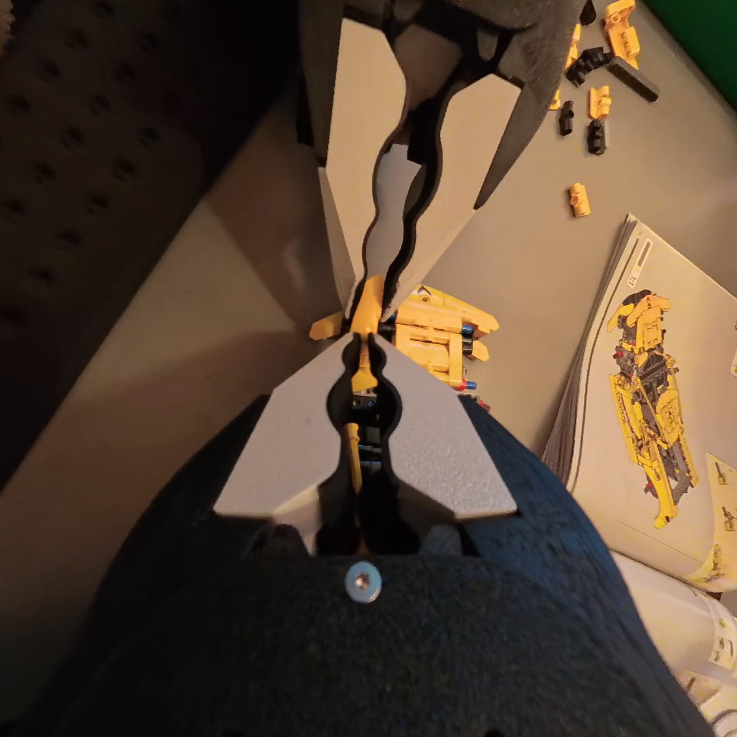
1. How much distance separates the camera from point (44, 543) in mm? Tell me briefly.
Roughly 153 millimeters.
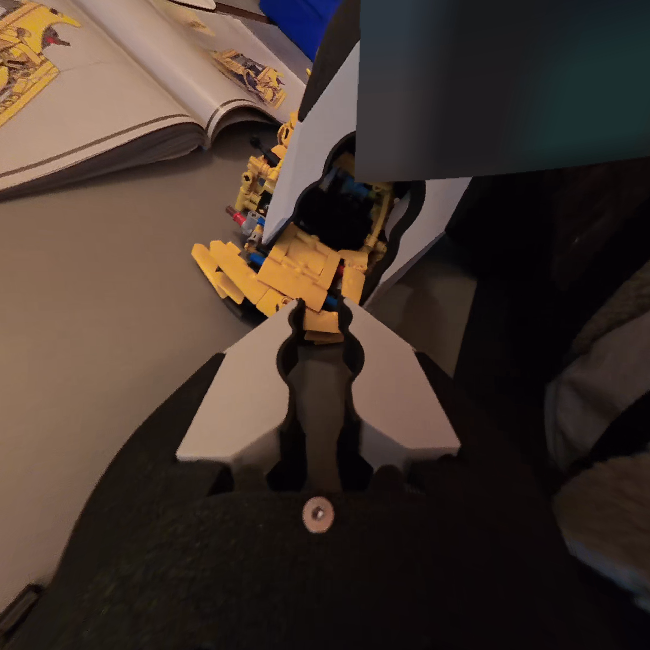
2. How much distance separates the camera from point (461, 280) in mm? Tell me briefly.
Roughly 347 millimeters.
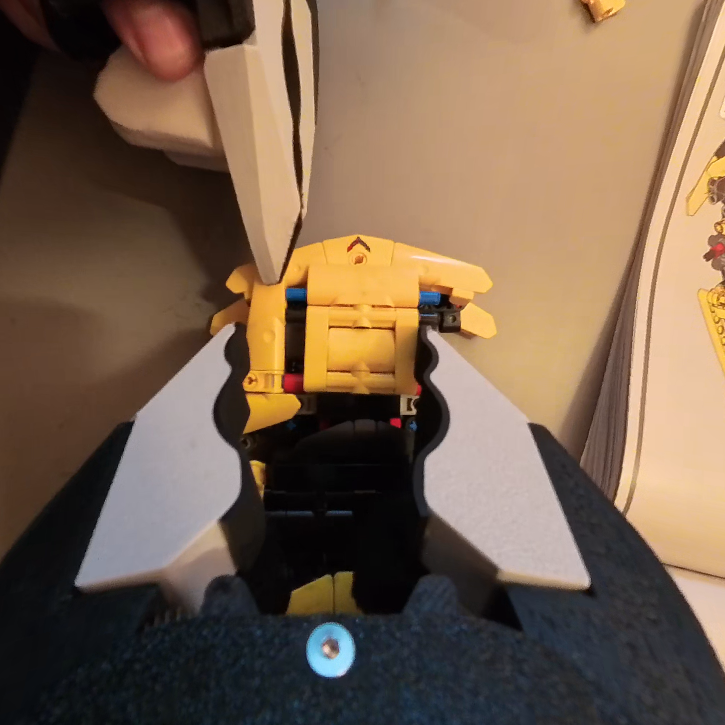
3. How much distance separates the camera from point (147, 275) in mm? Tell me briefly.
Roughly 173 millimeters.
